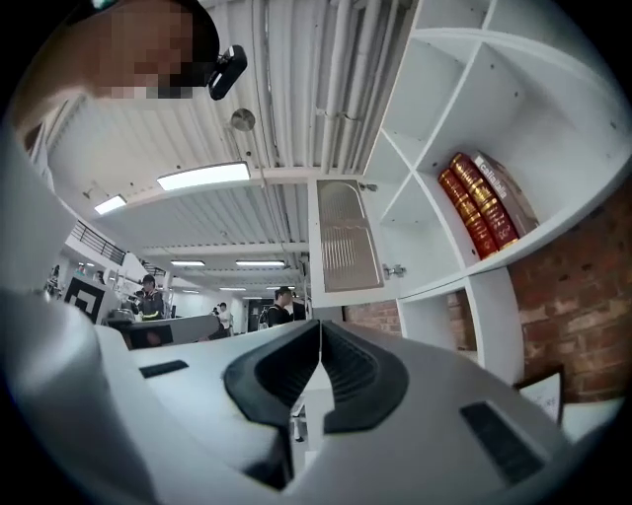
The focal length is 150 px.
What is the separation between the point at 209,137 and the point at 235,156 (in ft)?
1.23

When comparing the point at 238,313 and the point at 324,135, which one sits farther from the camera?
the point at 238,313

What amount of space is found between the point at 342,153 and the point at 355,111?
38.8cm

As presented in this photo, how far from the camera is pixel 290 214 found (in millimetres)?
2627

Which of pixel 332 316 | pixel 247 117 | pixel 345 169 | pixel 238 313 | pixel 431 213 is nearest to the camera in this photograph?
pixel 431 213

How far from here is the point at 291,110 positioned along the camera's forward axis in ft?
3.72

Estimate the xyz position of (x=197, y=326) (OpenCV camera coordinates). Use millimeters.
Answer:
(-142, 92, 133)

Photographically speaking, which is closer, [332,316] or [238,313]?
[332,316]

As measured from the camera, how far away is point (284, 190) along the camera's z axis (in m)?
2.11

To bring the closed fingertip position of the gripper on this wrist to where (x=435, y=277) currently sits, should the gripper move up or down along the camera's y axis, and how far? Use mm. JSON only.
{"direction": "down", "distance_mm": 63}

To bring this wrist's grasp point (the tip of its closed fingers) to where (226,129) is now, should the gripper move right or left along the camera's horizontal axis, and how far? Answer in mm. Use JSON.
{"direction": "left", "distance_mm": 964}

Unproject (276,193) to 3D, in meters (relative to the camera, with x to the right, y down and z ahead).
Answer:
(-0.642, -0.823, 2.120)

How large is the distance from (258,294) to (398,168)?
15.826 ft

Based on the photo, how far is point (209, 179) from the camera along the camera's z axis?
4.253ft

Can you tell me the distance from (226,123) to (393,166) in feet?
5.39

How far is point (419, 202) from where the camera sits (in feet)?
1.58

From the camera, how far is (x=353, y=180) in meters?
0.73

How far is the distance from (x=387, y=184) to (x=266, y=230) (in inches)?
106.49

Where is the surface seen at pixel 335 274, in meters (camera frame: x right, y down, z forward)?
(0.056, 0.090, 0.505)

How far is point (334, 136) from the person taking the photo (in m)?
1.07

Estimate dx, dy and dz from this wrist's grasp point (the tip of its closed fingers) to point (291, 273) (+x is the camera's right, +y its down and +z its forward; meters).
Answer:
(-0.828, 0.729, 4.428)

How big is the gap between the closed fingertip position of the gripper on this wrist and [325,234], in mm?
483

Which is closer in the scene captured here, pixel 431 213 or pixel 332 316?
pixel 431 213

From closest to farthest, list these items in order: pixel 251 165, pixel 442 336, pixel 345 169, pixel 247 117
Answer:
1. pixel 442 336
2. pixel 247 117
3. pixel 345 169
4. pixel 251 165

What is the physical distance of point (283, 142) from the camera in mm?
1435

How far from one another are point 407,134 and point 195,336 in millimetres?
878

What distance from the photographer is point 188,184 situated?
1290 mm
